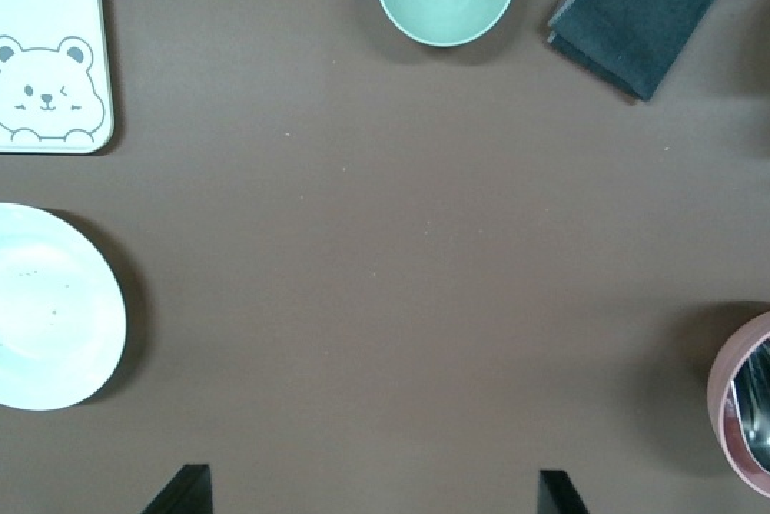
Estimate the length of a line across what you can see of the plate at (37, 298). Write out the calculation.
True size ≈ 21.7 cm
Edge pixels: (40, 211), (40, 410)
Size in pixels = 410 - 211 = 199 px
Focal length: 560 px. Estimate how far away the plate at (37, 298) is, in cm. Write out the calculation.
Depth = focal length × true size / size in pixels = 560 × 21.7 / 199 = 61.1 cm
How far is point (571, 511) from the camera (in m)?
0.124
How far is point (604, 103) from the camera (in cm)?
52.9
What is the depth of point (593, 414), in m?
0.602
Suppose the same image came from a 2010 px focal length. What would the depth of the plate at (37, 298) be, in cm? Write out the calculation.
Depth = focal length × true size / size in pixels = 2010 × 21.7 / 199 = 219.2 cm
